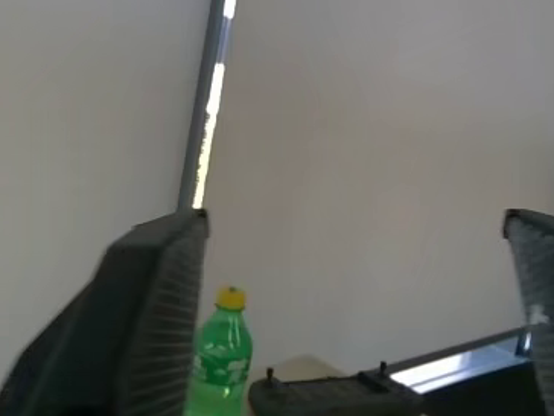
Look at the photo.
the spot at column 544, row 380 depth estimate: 4 inches
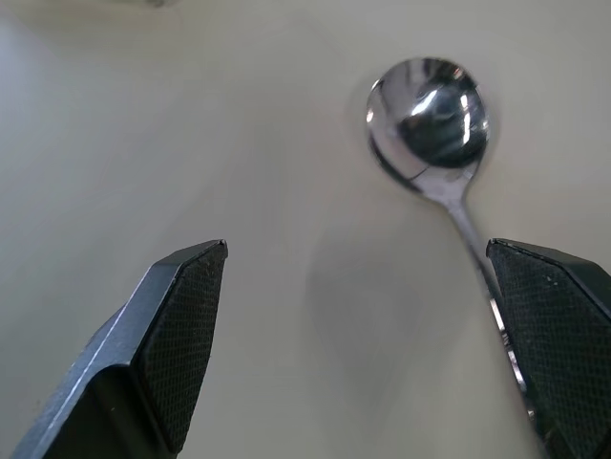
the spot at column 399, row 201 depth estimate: 5 inches
